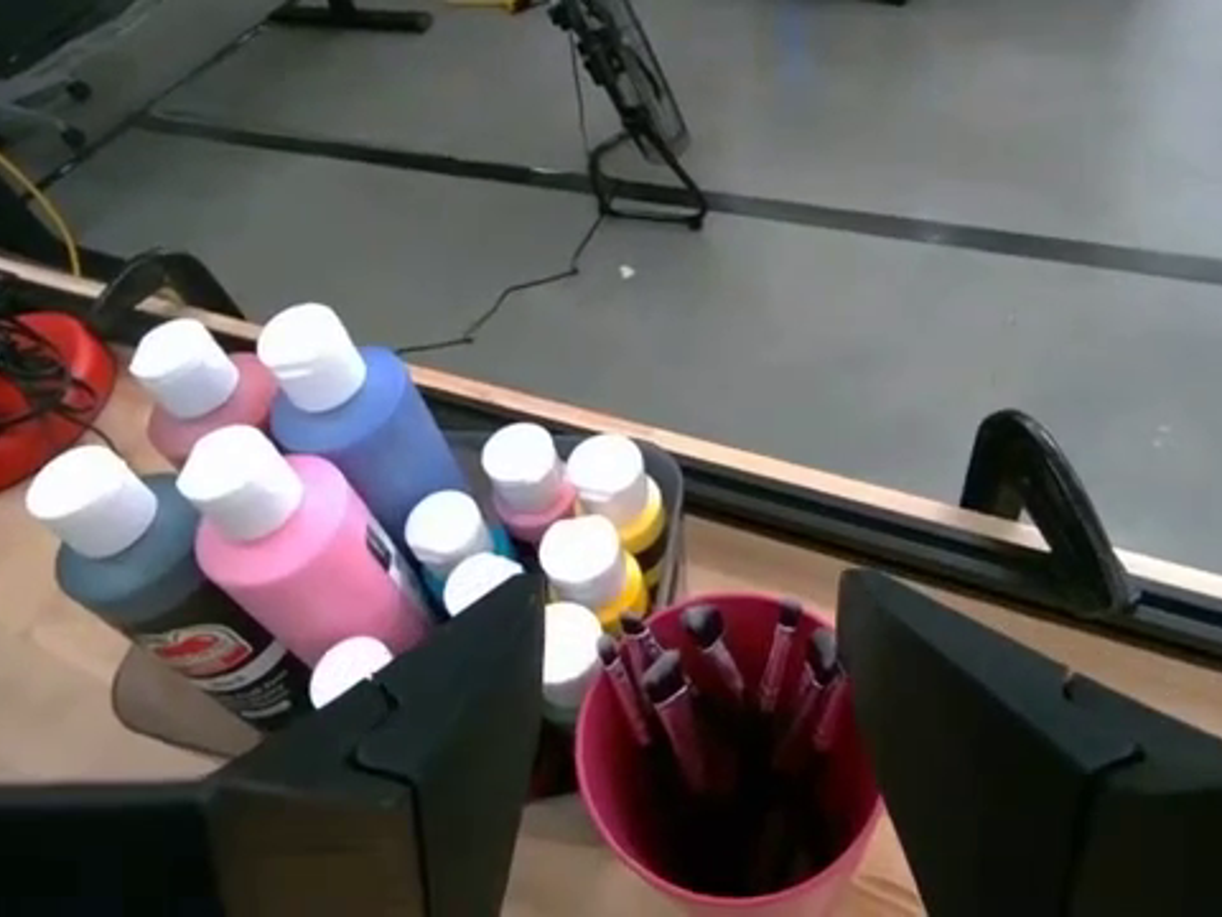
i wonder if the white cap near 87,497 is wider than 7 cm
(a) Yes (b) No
(b) No
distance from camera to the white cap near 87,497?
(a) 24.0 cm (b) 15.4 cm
(a) 24.0 cm
